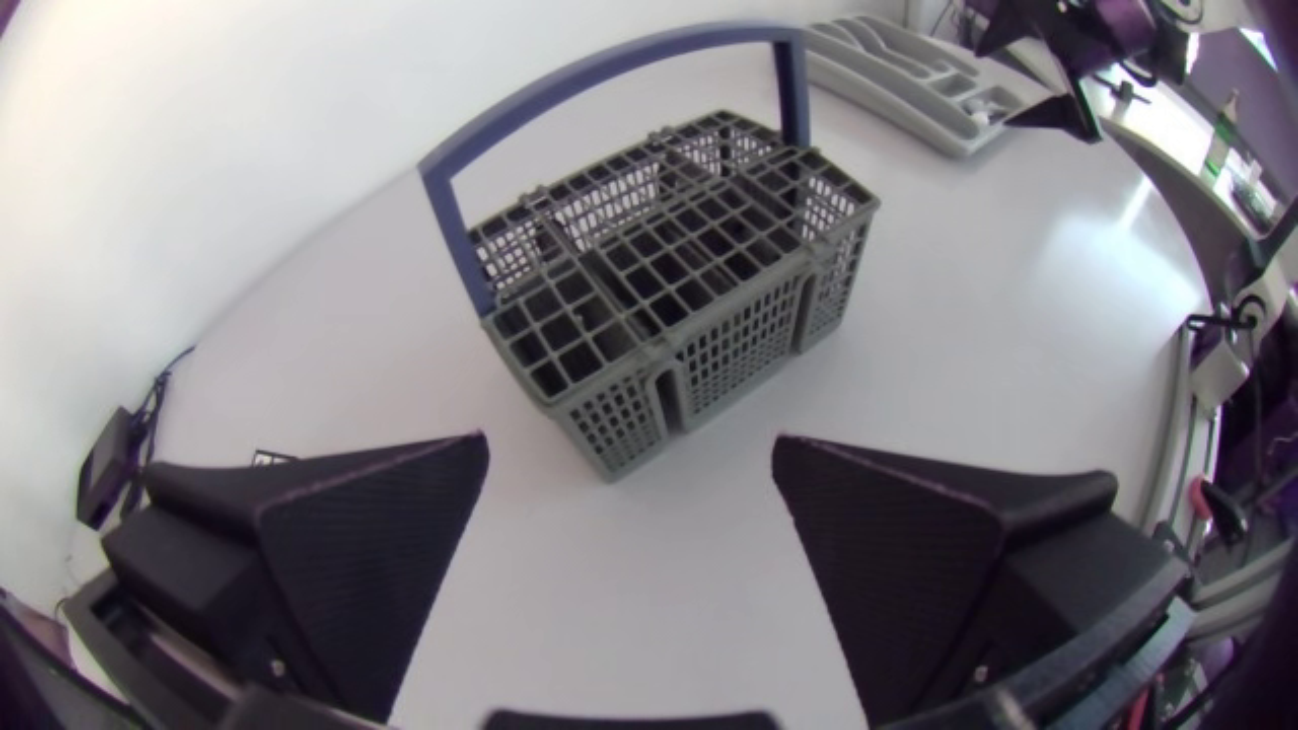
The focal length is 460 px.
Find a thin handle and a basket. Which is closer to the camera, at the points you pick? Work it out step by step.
Thin handle: at (583, 74), depth ≈ 16.8 cm
Basket: at (660, 274), depth ≈ 23.7 cm
Comparison: 16.8 < 23.7
Closer to the camera: thin handle
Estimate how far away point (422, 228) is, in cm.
49.9
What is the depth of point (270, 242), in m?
0.519
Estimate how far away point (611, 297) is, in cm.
23.3
